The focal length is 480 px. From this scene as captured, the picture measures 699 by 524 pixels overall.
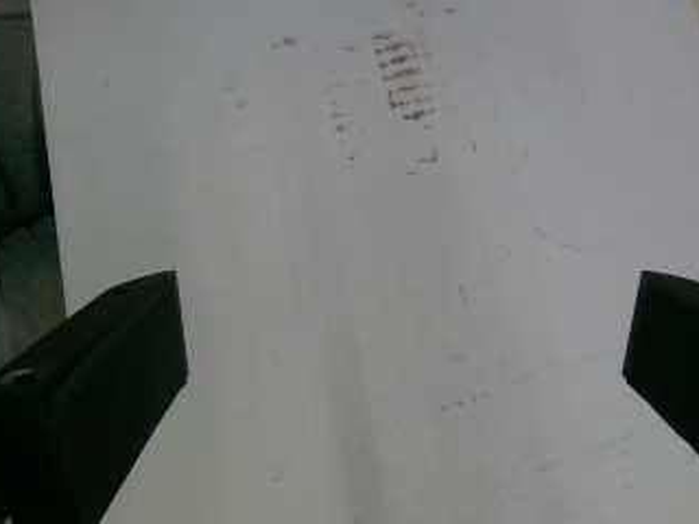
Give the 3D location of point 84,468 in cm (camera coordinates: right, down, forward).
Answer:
(-3.6, 2.8, 6.5)

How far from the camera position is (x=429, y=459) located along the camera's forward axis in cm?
28.2

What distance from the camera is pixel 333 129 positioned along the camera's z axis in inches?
12.65

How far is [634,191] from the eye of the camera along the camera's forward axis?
1.109 feet

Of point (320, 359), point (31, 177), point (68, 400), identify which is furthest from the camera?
point (31, 177)

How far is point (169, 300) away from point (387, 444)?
0.225 m

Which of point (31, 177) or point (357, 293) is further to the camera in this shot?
point (31, 177)

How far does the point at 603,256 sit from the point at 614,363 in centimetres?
7.3

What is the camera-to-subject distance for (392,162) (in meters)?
0.321

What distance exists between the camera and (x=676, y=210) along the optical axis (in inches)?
13.33

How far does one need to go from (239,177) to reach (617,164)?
0.270m

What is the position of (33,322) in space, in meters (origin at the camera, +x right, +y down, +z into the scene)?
(-0.230, 0.044, 0.351)

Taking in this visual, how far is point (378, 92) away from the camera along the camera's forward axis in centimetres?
33.1

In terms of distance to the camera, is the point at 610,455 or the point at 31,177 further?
the point at 31,177

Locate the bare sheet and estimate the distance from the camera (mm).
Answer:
(392, 328), 297 mm

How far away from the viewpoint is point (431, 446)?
0.931ft

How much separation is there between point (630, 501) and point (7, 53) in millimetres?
605

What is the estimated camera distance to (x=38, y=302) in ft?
1.172
